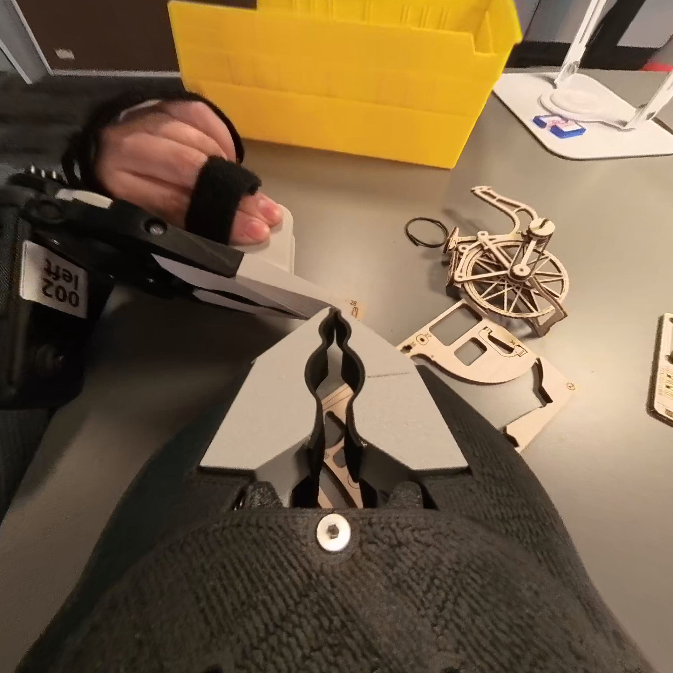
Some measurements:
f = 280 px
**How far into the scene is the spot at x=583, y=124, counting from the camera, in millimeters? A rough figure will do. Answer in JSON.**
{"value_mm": 348}

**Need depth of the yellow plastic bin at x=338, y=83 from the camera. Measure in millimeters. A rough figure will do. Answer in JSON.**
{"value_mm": 252}

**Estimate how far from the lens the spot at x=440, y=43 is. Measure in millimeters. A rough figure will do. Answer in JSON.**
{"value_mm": 215}

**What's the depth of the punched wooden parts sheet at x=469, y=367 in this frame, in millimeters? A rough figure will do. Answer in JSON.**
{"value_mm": 182}

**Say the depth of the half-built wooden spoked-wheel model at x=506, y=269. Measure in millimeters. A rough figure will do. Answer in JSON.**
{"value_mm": 206}

